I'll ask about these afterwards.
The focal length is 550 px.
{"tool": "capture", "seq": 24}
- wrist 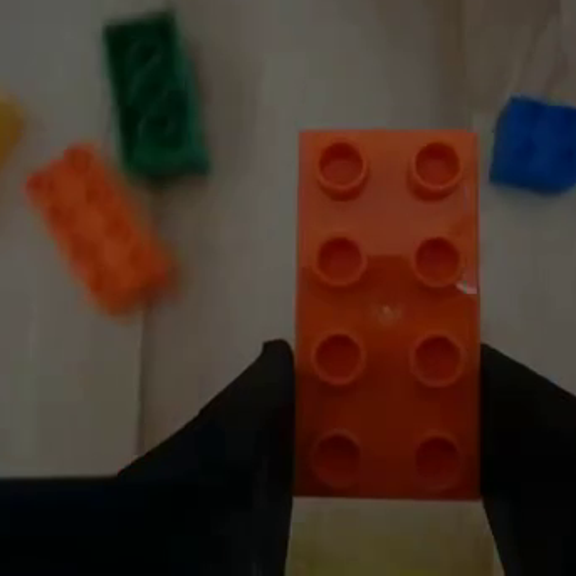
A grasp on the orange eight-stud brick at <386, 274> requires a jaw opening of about 3.0 centimeters.
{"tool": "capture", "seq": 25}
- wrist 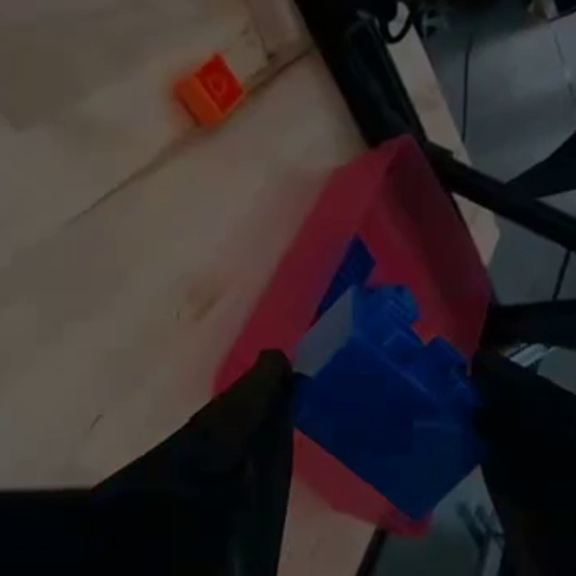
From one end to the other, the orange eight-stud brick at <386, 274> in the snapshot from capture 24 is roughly 6.1 centimeters.
